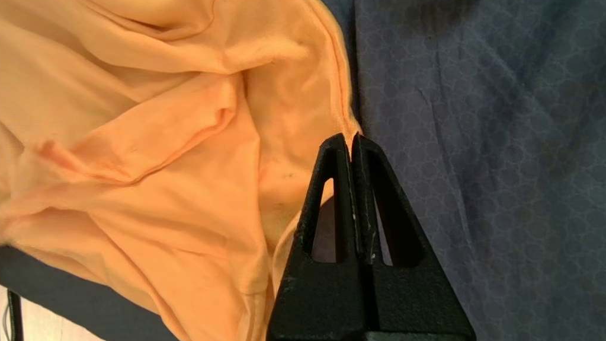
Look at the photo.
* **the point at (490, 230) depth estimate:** 0.158 m
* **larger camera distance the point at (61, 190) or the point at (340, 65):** The point at (61, 190)
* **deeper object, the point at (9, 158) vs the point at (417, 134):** The point at (9, 158)
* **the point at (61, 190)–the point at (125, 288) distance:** 0.074 m
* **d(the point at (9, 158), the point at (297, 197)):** 0.219 m
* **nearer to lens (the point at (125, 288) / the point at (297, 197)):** The point at (297, 197)
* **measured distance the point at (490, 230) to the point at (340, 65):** 0.098 m
